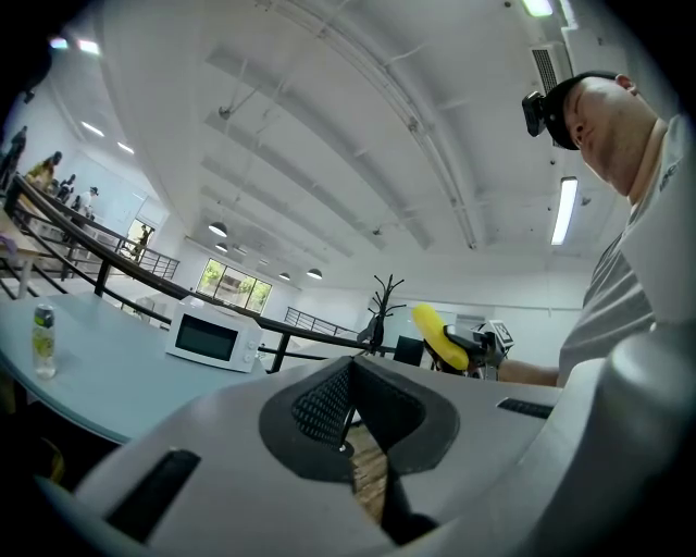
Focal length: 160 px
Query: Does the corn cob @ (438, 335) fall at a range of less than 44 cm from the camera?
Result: yes
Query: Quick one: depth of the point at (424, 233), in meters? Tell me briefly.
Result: The point at (424, 233) has a depth from the camera of 3.719 m.
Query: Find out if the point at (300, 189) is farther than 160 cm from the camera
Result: yes
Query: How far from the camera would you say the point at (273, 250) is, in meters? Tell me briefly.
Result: The camera sees the point at (273, 250) at a depth of 6.953 m.
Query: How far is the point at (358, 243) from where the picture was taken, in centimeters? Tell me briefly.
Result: The estimated depth of the point at (358, 243) from the camera is 542.1 cm.
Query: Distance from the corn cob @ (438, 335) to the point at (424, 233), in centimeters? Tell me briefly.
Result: The distance separating the point at (424, 233) and the corn cob @ (438, 335) is roughly 399.9 cm.
